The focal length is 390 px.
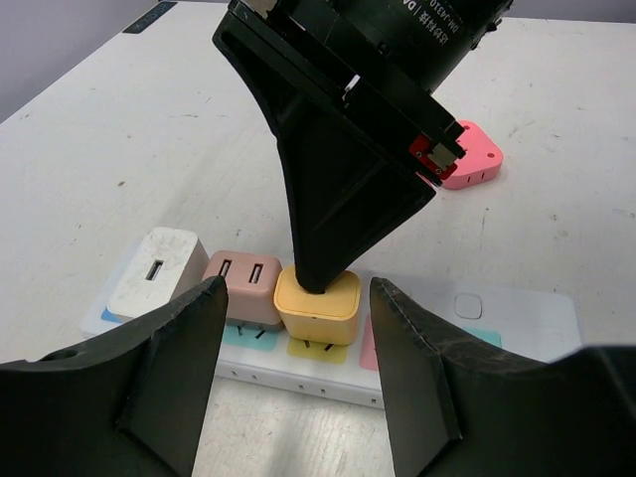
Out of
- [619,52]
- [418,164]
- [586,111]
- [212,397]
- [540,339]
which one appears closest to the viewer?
[418,164]

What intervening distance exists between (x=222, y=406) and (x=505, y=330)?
6.84 inches

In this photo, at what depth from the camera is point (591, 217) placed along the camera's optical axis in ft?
0.970

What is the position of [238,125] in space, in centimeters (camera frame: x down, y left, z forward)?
(-12.2, 7.5, 41.0)

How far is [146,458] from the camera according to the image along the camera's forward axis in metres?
0.081

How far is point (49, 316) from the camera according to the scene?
29.1 cm

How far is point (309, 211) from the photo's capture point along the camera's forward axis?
16.5 cm

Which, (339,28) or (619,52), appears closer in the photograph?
(339,28)

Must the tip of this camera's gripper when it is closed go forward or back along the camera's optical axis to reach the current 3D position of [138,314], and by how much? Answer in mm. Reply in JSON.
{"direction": "forward", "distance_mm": 36}

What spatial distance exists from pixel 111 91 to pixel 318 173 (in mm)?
438

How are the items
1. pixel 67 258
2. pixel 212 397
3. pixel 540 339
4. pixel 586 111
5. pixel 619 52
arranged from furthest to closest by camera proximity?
1. pixel 619 52
2. pixel 586 111
3. pixel 67 258
4. pixel 212 397
5. pixel 540 339

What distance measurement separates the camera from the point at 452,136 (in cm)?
13.8

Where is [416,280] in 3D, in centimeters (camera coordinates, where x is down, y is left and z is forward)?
(2.4, -6.7, 24.5)

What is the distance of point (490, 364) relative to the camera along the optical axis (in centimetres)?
6.7

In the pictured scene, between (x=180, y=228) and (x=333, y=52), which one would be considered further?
(x=180, y=228)

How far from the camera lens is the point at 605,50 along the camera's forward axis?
0.426 metres

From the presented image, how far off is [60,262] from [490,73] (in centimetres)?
46.3

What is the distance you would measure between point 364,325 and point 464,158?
0.181 meters

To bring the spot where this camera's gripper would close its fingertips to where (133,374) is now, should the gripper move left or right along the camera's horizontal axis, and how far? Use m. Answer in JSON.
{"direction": "left", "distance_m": 0.029}

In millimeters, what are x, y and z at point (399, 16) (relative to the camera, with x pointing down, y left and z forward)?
(-73, -29, 126)

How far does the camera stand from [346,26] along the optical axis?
0.121m

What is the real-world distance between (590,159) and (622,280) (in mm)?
123

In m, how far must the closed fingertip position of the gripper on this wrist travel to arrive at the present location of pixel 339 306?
0.047

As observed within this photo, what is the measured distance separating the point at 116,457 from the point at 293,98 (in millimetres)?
118

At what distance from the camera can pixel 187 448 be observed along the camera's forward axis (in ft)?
0.346

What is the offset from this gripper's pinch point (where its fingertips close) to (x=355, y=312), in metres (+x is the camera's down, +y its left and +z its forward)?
(0.017, -0.027, 0.039)

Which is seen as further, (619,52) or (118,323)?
(619,52)
